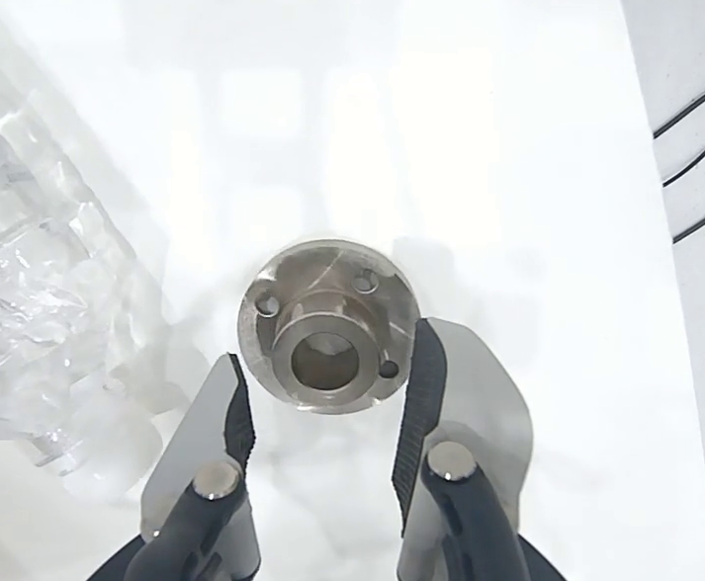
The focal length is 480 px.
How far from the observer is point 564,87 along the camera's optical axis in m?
0.12

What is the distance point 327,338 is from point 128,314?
6.6 cm

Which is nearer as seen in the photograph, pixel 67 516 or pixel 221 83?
pixel 221 83

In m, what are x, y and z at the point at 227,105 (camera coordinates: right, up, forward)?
(-0.033, 0.047, 0.130)

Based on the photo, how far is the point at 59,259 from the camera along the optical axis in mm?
127

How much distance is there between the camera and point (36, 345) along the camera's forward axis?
12.8 cm

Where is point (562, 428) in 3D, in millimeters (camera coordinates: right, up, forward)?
(72, -49, 161)

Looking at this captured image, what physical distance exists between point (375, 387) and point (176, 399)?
7.3 centimetres

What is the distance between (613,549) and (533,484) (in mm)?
51

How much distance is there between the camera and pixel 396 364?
14.4 cm

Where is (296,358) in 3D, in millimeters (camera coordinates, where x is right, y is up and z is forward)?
(-17, -22, 141)

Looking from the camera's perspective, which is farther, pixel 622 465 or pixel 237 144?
pixel 622 465

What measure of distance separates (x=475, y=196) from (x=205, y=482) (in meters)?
0.10

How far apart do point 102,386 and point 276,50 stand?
0.10m

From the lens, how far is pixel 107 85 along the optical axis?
12.9 cm

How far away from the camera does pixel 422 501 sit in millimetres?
82

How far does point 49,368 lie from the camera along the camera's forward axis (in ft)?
0.43

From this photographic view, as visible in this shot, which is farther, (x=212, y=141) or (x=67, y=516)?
(x=67, y=516)

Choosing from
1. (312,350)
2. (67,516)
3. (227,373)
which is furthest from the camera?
(67,516)

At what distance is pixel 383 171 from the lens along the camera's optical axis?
0.13 meters

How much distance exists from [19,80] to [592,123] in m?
0.15

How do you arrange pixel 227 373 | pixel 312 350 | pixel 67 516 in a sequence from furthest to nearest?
pixel 67 516
pixel 312 350
pixel 227 373

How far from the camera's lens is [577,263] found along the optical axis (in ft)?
0.46
